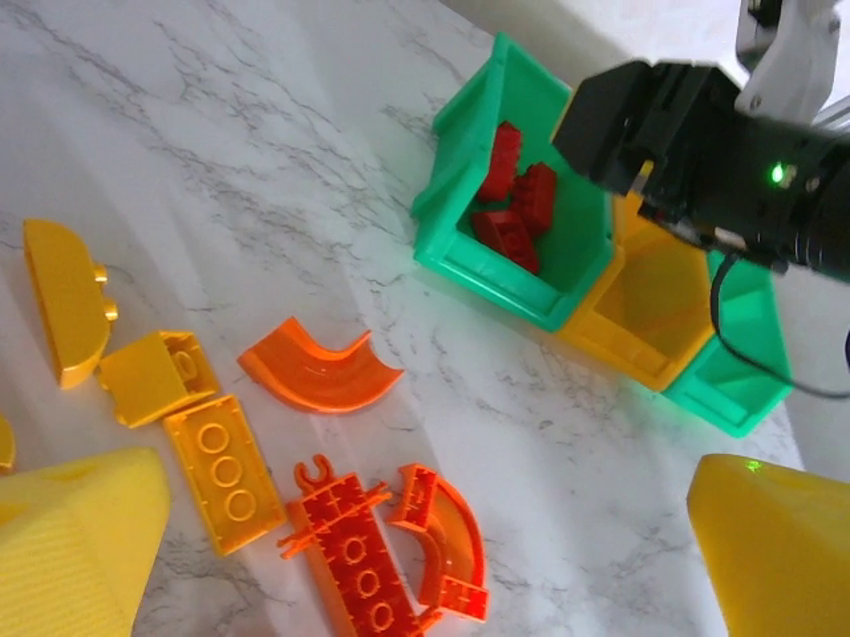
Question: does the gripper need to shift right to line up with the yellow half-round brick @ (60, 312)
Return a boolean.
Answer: False

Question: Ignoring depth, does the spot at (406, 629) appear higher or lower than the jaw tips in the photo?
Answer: Lower

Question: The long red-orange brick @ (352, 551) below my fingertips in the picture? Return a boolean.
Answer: True

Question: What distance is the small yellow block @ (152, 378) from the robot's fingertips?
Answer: Roughly 16.4 cm

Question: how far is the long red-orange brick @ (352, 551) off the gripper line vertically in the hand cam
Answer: 14.2 cm down

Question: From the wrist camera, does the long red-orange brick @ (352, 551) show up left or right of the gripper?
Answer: Left

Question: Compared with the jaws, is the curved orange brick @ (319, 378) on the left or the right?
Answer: Left

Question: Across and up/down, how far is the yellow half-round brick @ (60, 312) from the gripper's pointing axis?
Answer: 14.2 cm left, 2.3 cm down

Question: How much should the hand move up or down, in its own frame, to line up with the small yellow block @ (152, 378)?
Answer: 5.5 cm down

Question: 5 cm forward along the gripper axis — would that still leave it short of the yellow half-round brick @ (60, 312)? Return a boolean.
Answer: True

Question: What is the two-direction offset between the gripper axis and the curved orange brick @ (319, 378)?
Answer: 5.7 cm left, 8.8 cm down

